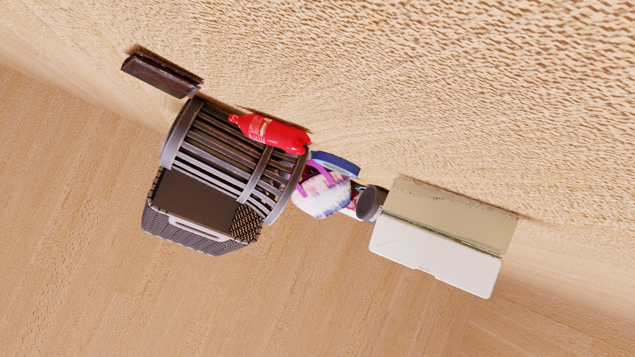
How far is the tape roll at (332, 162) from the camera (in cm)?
87.3
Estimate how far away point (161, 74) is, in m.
0.65
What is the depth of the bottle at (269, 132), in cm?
72.0
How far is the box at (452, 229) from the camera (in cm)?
69.8
